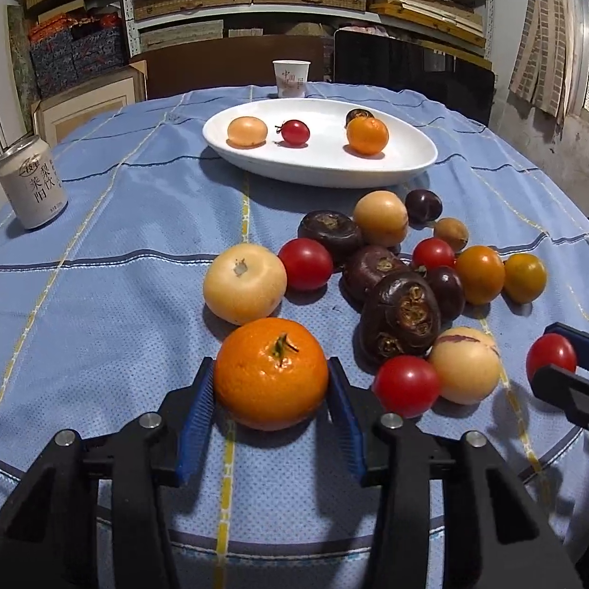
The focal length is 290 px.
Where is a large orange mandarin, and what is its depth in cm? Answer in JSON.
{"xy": [269, 373], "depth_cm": 9.7}
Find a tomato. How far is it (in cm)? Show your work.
Position in the image: (307, 261)
Edges: (299, 238), (315, 289)
Apparent size = √((315 − 299)² + (289 − 238)²) = 53 px
Real size ≈ 3.1 cm
Depth = focal length × real size / apparent size = 290 × 3.1 / 53 = 17.0 cm
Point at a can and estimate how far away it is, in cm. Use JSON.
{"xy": [31, 184], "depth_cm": 20.2}
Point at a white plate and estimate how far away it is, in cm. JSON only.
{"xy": [405, 154], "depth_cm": 28.7}
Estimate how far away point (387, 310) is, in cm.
12.8
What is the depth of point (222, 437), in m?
0.118
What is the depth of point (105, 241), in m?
0.210
